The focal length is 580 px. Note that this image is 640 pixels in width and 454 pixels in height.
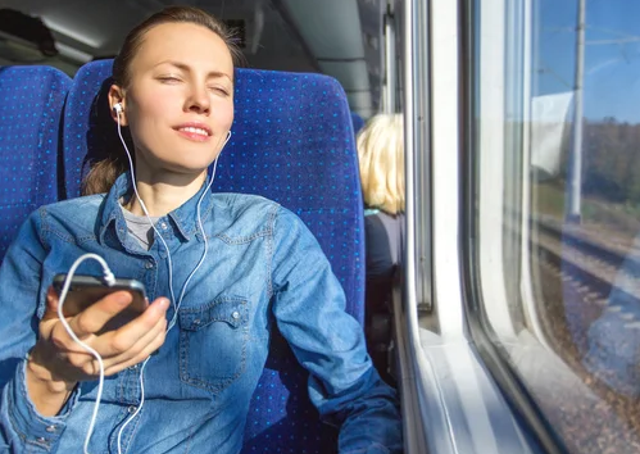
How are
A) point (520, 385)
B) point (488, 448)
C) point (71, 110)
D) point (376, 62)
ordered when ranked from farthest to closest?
point (376, 62)
point (71, 110)
point (520, 385)
point (488, 448)

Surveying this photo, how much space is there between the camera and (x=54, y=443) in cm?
101

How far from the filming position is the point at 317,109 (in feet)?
4.26

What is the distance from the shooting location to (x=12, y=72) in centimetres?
146

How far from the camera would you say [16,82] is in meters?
1.44

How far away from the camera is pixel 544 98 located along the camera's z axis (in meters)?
1.06

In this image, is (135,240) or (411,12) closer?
(135,240)

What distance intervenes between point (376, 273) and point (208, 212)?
52.2 inches

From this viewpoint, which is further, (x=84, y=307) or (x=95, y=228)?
(x=95, y=228)

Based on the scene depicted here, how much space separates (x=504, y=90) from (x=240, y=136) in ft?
1.96

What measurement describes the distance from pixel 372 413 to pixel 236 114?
0.72m

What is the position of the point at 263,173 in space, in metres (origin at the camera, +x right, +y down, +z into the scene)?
(-0.13, -0.12, 1.30)

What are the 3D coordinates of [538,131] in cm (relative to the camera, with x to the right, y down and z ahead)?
(43, -19, 114)

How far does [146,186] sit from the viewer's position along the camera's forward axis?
47.1 inches

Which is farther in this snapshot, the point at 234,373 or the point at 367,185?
the point at 367,185

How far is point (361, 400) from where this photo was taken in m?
1.07

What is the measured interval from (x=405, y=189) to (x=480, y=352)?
42 cm

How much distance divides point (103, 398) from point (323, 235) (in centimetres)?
54

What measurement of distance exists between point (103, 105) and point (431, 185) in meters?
0.81

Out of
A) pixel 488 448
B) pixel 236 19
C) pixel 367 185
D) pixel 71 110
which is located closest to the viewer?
pixel 488 448

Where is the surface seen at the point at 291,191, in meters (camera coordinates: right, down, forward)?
(-0.06, -0.08, 1.29)

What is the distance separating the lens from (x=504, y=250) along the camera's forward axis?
4.31 ft

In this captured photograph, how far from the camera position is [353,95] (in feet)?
31.9
